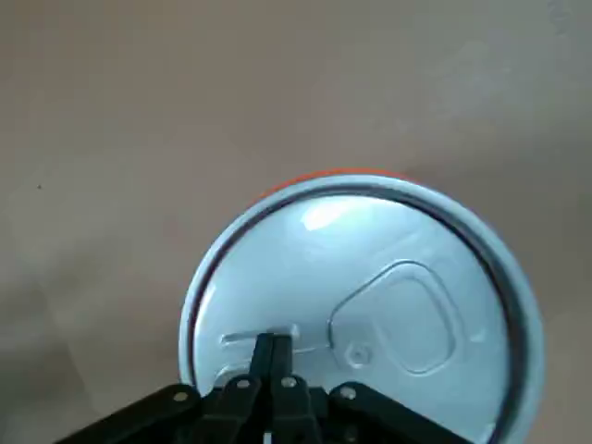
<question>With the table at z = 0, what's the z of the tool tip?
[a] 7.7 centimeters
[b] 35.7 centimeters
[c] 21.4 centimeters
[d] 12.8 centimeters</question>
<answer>[c]</answer>
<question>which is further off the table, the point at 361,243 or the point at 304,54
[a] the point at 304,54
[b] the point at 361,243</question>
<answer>[b]</answer>
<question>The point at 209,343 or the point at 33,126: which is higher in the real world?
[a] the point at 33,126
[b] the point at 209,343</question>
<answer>[b]</answer>
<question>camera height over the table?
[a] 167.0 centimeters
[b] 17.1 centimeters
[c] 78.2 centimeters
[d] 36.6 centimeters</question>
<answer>[d]</answer>
